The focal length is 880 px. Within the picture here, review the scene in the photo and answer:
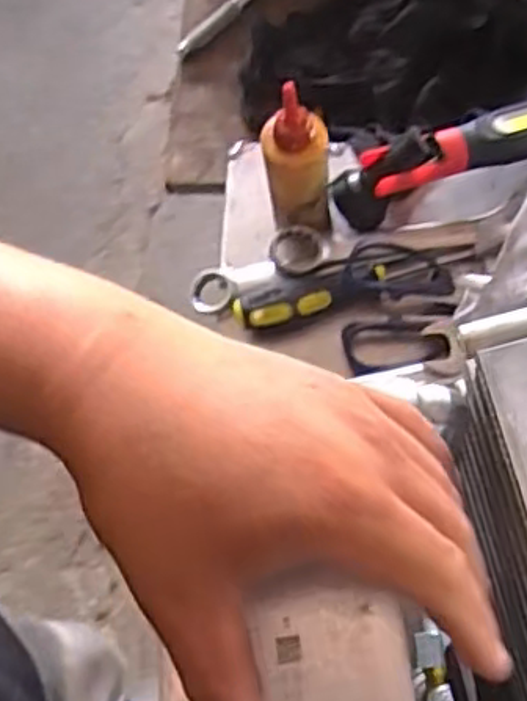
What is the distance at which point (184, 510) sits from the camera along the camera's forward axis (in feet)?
0.898

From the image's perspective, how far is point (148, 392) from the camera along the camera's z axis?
0.926 feet

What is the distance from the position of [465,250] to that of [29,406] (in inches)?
16.02

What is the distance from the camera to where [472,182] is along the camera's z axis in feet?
2.158

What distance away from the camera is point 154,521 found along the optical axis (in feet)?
0.914

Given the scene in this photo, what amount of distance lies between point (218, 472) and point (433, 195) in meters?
0.449

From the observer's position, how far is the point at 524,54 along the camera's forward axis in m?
0.680

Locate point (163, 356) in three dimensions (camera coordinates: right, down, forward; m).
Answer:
(-0.031, 0.001, 0.293)

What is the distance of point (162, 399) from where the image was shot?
281 mm

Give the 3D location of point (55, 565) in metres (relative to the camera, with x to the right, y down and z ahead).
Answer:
(-0.296, 0.312, 1.372)

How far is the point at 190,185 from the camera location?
2.466 ft

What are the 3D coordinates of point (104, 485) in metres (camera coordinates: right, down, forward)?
(-0.047, 0.041, 0.282)

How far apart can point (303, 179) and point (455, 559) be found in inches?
13.71

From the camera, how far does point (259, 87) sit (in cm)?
72.8

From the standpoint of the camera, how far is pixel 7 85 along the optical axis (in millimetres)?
1665
